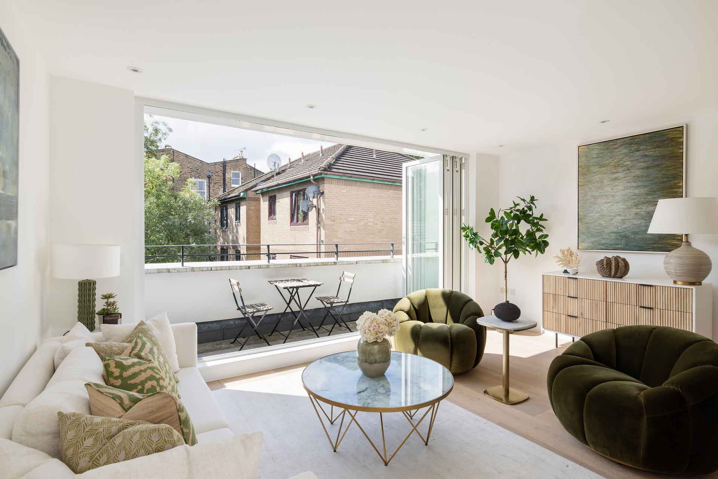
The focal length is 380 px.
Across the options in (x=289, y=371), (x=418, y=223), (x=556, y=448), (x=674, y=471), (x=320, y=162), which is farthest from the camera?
(x=320, y=162)

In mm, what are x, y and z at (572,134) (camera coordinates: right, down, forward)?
(2512, -1228, 4500)

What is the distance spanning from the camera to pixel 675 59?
2.58 metres

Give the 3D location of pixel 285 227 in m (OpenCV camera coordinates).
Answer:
(-2.03, -0.34, 10.66)

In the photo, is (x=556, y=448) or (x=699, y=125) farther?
(x=699, y=125)

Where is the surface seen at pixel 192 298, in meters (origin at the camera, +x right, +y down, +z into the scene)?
(-2.11, 0.74, 4.86)

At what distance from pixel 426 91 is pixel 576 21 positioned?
1.20 metres

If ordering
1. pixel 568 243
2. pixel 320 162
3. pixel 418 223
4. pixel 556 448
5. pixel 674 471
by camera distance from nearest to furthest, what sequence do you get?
1. pixel 674 471
2. pixel 556 448
3. pixel 568 243
4. pixel 418 223
5. pixel 320 162

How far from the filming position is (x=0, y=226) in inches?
65.6

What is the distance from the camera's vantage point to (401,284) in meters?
6.59

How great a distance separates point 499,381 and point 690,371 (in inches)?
62.4

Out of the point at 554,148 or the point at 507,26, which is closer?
the point at 507,26

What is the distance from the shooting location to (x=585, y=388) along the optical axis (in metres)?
2.30

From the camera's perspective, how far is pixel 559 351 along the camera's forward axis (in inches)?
171

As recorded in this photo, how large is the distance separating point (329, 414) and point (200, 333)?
2773 millimetres

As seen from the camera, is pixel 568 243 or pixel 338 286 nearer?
pixel 568 243

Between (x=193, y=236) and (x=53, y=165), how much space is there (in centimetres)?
754

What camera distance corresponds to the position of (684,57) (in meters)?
2.56

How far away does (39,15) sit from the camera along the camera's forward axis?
2.04 metres

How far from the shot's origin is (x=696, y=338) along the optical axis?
7.72ft

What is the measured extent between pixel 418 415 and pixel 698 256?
290cm

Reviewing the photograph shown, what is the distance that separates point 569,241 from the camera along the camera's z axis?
4.84 meters

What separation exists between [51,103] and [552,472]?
4068 mm
